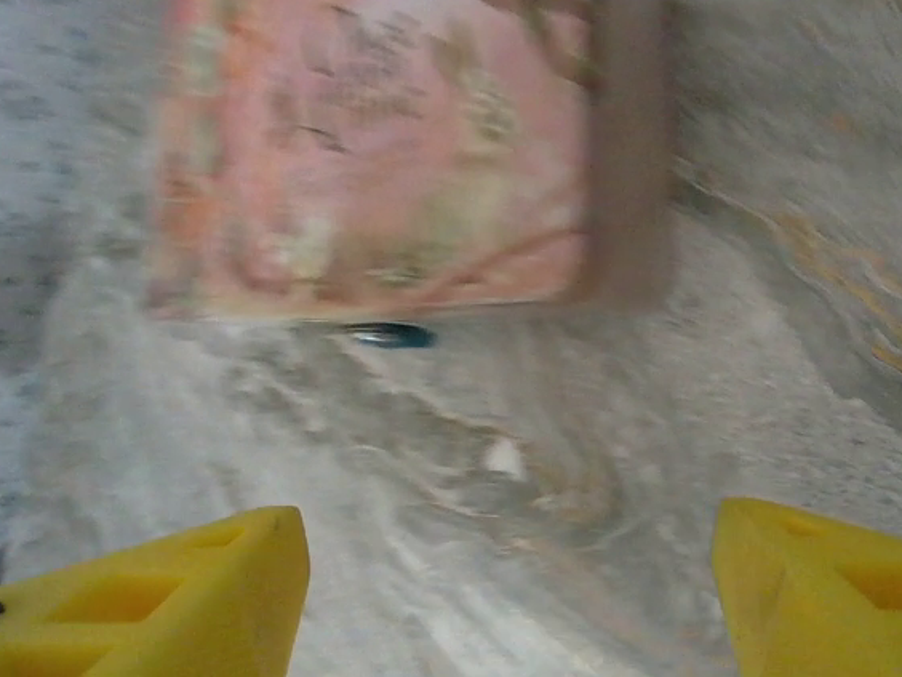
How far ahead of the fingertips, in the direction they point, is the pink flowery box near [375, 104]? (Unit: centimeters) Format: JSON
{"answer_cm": 16.9}
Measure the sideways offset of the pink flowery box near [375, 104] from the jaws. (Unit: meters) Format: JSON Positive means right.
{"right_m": -0.047}
